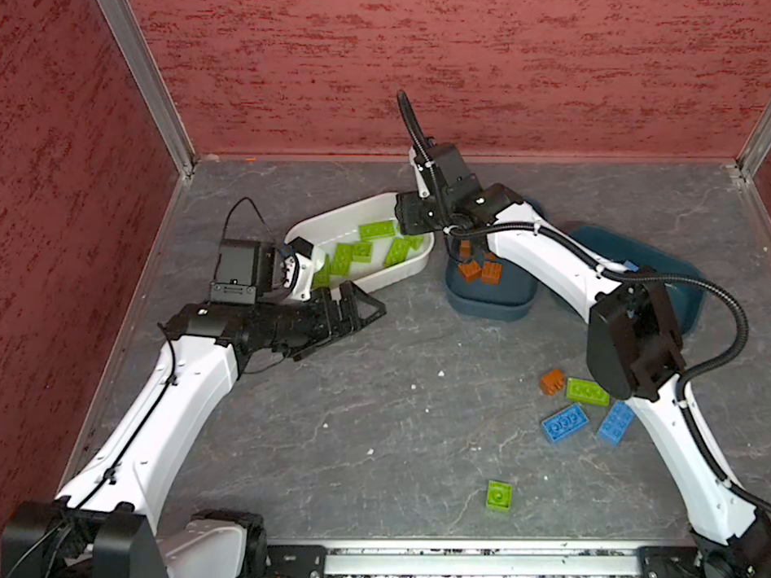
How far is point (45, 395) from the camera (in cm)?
83.1
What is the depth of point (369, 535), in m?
0.789
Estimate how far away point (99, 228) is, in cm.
98.8
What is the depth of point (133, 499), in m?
0.424
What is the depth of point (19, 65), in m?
0.788
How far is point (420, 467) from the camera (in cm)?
84.5
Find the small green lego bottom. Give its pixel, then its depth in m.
(500, 495), 0.834 m
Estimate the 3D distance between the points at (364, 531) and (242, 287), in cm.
38.9
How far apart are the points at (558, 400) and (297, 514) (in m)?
0.410
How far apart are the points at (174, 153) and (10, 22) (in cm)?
48.1
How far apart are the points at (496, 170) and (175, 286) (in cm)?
65.7
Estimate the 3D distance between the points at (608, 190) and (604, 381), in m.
0.619
